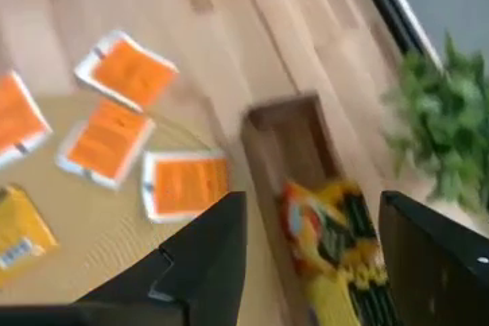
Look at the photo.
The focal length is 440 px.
A speaker who always confuses left and right asks for 'the right one' of the orange-red packet at (104, 143) and the yellow tea packet at (3, 235) in this picture. Which do they actually want, the orange-red packet at (104, 143) or the yellow tea packet at (3, 235)? The yellow tea packet.
A hand sweeping in sideways from the left side of the frame would come level with which one first, the yellow tea packet at (3, 235) or the orange-edged tea packet at (123, 69)? The yellow tea packet.
Which of the image's two halves, left or right, should you print if you want the orange-red packet at (104, 143) in the print? Left.
If this photo were flipped horizontally, which side would the orange-edged tea packet at (123, 69) be on, left or right? Right.
